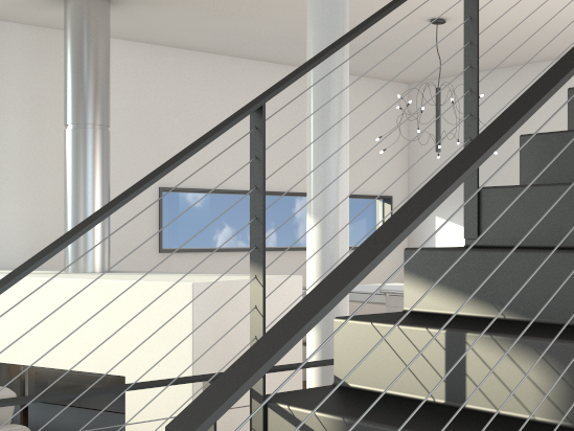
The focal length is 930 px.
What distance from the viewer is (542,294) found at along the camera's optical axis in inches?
81.5

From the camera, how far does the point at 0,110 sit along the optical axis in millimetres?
5214

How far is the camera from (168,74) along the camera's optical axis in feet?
19.3

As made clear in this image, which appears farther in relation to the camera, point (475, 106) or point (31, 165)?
point (31, 165)

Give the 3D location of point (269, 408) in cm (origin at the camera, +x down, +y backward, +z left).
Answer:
(43, -206, 4)

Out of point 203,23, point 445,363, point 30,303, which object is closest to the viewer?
point 445,363

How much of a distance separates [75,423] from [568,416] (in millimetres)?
2716

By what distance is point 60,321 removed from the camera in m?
4.04

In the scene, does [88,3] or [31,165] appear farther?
[31,165]

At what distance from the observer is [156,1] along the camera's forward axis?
187 inches

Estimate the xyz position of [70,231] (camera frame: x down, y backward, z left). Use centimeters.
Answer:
(3, -183, 42)

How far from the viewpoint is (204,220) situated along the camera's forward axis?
20.1 ft

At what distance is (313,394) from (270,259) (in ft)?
13.9

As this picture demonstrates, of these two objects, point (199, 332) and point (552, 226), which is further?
point (199, 332)

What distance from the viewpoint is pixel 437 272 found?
2.32 m

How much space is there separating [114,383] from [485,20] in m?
2.76

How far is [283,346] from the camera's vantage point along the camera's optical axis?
100 cm

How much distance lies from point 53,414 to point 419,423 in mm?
2642

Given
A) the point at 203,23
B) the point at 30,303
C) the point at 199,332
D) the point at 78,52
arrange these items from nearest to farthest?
the point at 199,332
the point at 30,303
the point at 78,52
the point at 203,23

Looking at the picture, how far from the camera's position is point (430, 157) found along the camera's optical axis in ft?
22.9

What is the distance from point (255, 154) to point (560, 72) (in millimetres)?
886

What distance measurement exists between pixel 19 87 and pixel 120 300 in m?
1.96

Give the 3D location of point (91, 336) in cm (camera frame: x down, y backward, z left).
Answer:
(51, -393, 81)
